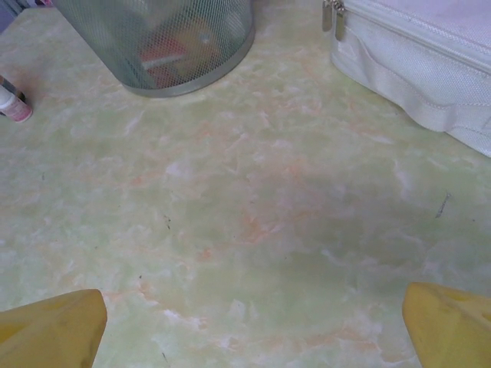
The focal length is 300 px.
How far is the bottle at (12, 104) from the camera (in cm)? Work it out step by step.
Actual size ≈ 3.0 cm
Opposite edges: (4, 114), (18, 97)
Size in the image = √((18 − 4)² + (114 − 97)²) = 22 px
Depth = focal length × actual size / size in the image = 300 × 3.0 / 22 = 40.9 cm
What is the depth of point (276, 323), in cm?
23.6
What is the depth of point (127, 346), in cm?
25.0
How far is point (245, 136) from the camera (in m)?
0.331
